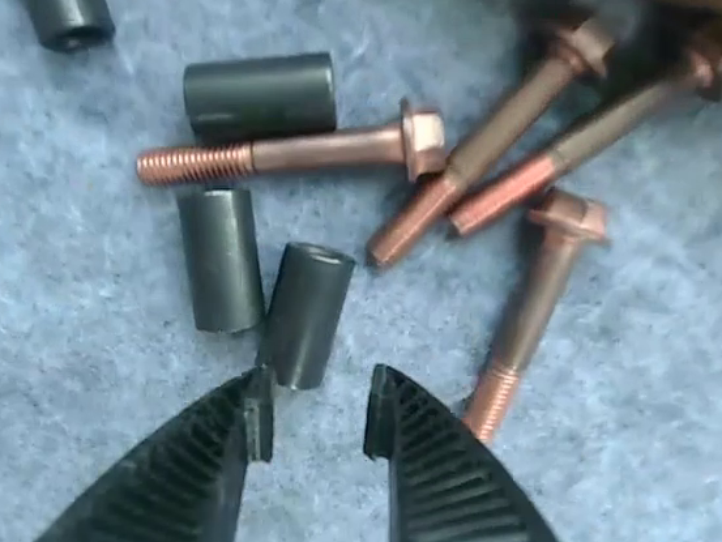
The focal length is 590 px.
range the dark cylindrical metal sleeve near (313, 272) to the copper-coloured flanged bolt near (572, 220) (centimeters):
6
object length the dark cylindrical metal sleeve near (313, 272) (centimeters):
3
